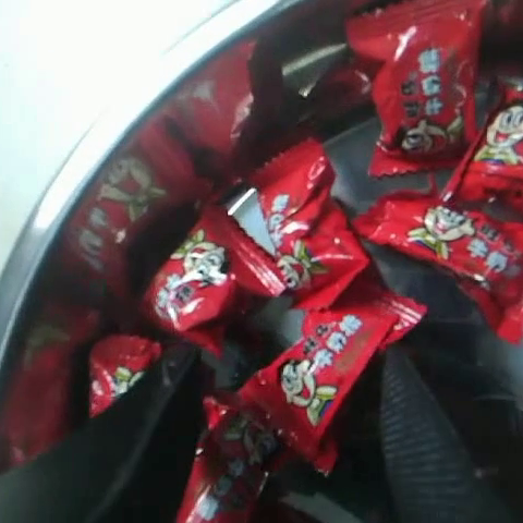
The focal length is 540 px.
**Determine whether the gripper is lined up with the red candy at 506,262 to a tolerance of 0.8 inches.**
no

